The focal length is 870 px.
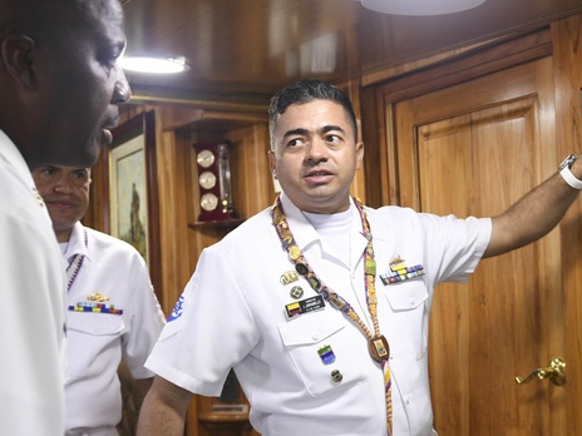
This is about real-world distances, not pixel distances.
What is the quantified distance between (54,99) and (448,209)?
6.62 ft

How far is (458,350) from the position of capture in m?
2.93

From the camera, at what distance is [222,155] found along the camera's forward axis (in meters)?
3.93

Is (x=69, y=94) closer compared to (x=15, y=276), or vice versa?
(x=15, y=276)

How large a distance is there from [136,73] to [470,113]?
1.18 metres

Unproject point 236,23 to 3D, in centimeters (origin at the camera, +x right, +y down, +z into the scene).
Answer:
(-15, -54, 248)

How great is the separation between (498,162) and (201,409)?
74.6 inches

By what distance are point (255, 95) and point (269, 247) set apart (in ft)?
4.68

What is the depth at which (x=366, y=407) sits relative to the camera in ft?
6.95

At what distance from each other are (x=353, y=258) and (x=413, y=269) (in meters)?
0.17

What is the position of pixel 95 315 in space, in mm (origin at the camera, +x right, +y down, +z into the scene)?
(-580, 294, 2683)

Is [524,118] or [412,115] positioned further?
[412,115]

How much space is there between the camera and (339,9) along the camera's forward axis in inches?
91.8

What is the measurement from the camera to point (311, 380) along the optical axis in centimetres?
214

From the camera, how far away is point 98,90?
3.97 ft

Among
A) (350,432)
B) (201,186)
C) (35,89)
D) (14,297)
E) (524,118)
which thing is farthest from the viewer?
(201,186)

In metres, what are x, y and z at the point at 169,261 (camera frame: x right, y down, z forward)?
(-0.54, 0.20, 4.01)

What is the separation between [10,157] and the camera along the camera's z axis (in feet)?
3.58

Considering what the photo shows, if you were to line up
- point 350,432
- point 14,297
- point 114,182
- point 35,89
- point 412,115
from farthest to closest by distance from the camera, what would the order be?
point 114,182, point 412,115, point 350,432, point 35,89, point 14,297

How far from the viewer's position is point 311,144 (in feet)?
7.59

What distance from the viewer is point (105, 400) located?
262 centimetres

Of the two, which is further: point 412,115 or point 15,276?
point 412,115

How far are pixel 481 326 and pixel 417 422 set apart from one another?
0.76 meters
